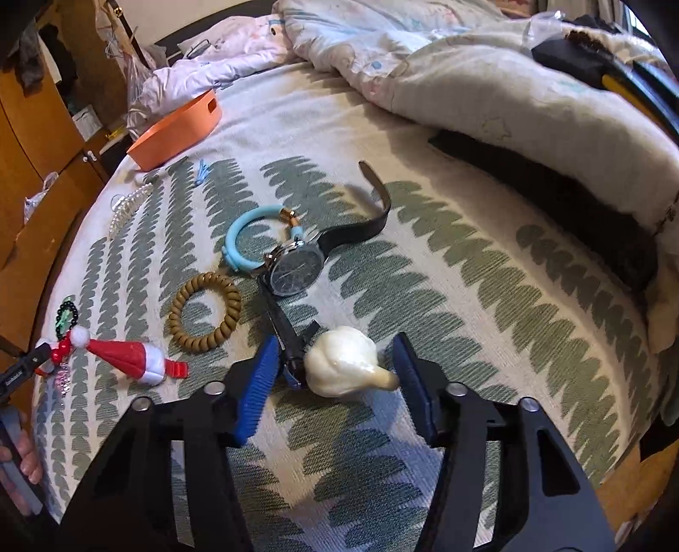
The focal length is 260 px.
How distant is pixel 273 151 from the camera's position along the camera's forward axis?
279 millimetres

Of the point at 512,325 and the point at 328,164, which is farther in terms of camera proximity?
the point at 328,164

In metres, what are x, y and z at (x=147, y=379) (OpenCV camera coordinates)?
(-0.125, 0.071, 0.131)

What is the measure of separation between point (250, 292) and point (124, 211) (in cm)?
32.1

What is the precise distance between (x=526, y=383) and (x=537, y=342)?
0.084 feet

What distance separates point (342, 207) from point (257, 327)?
0.11 metres

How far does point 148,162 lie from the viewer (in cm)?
37.7

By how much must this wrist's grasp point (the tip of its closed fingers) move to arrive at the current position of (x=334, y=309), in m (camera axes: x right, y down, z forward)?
(-0.002, -0.016, 0.019)

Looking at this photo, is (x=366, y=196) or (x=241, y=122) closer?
(x=366, y=196)

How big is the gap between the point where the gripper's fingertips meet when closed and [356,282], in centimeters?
4.2

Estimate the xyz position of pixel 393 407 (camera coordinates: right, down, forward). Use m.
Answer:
(0.028, 0.065, 0.113)

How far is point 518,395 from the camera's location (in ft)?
0.31

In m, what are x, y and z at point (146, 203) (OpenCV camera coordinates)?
(-0.301, -0.111, 0.329)

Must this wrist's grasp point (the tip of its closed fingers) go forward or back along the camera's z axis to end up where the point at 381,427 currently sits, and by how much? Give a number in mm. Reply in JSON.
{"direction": "back", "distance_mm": 20}

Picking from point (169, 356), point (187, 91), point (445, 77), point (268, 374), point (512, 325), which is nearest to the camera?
point (268, 374)

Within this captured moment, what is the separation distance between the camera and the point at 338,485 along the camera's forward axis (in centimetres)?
9.6

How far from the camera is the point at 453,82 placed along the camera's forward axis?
0.17 metres

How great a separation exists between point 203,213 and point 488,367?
0.25 meters

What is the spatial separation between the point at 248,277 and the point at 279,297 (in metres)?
0.03

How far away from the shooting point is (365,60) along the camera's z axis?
32.6cm

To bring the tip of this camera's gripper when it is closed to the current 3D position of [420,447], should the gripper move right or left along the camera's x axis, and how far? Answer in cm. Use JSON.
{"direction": "right", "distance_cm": 3.8}

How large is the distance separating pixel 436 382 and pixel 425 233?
0.377 ft

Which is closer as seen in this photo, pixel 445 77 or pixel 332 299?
pixel 332 299

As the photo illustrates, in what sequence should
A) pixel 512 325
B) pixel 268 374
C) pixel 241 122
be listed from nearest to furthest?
pixel 268 374 → pixel 512 325 → pixel 241 122

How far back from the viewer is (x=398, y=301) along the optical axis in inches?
5.56

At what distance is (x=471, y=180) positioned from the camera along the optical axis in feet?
0.69

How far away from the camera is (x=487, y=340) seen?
11.8cm
